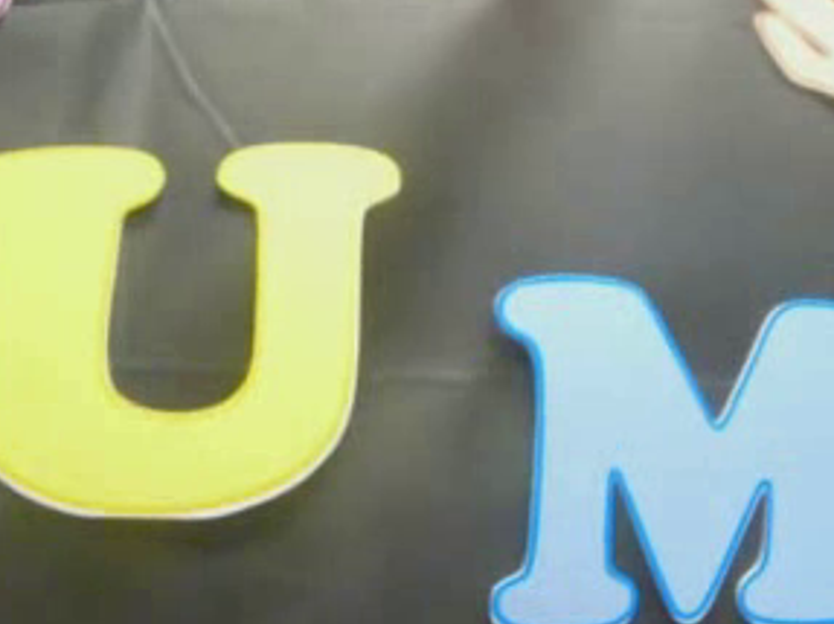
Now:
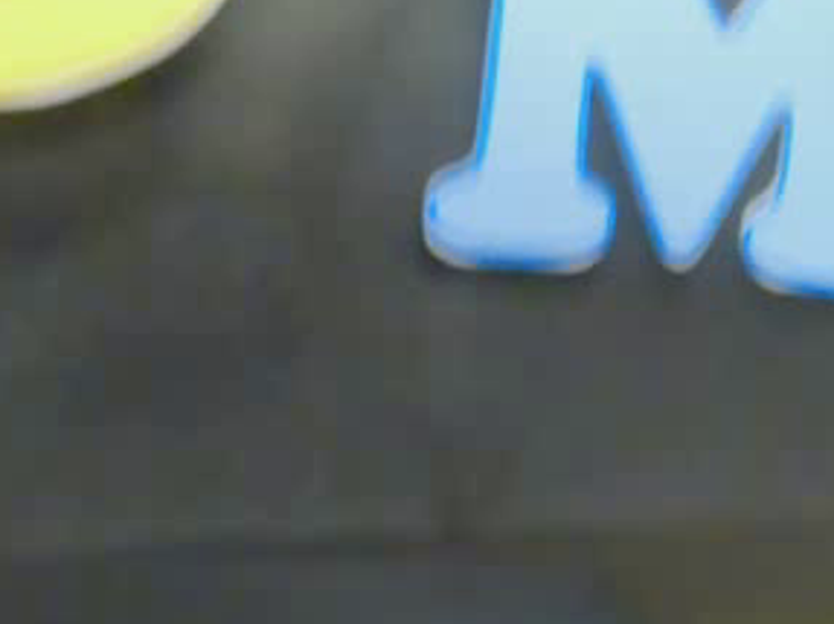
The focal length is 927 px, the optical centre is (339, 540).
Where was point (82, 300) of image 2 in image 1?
out of view
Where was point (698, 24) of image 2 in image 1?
[695, 423]
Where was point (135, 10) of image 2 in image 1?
[277, 448]
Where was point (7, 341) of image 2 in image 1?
out of view
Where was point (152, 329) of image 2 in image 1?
out of view
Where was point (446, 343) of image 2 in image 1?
out of view
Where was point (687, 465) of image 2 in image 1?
out of view
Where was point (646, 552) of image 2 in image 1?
out of view
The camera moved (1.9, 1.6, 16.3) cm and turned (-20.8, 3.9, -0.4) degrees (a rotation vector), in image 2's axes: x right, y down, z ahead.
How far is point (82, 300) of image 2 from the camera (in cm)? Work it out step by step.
Same point in image 1: out of view, so can't triangulate
Depth by eye ≈ 49.7 cm
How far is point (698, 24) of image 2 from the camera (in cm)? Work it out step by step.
Same point in image 1: (695, 423)
Lens distortion: too large to triangulate
Depth by eye ≈ 46.3 cm
